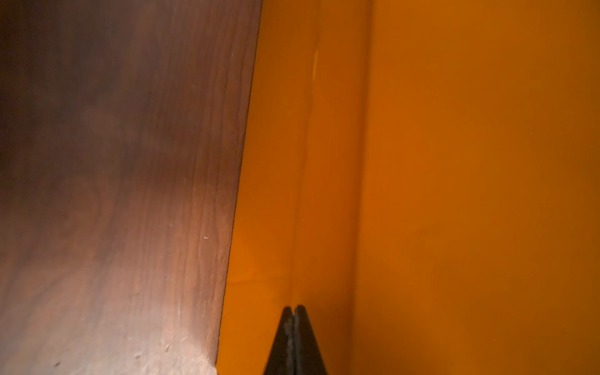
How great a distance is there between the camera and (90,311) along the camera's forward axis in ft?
0.382

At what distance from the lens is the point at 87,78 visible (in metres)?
0.115

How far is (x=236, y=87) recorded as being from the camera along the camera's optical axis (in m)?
0.173

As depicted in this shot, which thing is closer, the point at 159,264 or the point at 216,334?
the point at 159,264

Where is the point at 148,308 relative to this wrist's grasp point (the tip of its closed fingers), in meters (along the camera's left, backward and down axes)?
(0.094, -0.039, 0.019)

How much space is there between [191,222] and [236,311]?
0.222 feet

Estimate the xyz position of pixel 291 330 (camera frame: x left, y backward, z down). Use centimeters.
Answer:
(0.2, -7.6, 4.7)

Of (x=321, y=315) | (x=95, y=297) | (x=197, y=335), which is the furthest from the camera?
(x=197, y=335)

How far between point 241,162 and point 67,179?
101 mm

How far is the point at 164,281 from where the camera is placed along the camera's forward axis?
140mm

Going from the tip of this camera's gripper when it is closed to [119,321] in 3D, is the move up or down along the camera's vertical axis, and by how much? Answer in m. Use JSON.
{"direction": "down", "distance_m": 0.021}

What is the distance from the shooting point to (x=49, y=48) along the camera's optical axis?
0.349 feet

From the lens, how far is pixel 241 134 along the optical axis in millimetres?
176

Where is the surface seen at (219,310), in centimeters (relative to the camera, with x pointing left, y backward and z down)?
(6.0, -16.5, 8.7)

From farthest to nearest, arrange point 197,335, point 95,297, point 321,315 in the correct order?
point 197,335
point 95,297
point 321,315

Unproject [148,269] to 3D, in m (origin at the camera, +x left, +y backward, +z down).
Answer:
(0.094, -0.134, 0.046)

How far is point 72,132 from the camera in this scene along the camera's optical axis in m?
0.111

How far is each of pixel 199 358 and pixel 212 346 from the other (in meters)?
0.011

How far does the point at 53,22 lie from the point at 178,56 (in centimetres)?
5.7

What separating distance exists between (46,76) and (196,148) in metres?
0.076

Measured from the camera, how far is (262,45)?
0.568 ft

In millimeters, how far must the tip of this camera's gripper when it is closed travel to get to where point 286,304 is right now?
21

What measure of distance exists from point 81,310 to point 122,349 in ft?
0.109

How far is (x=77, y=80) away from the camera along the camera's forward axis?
11.3 cm

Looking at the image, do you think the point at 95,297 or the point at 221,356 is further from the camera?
the point at 221,356
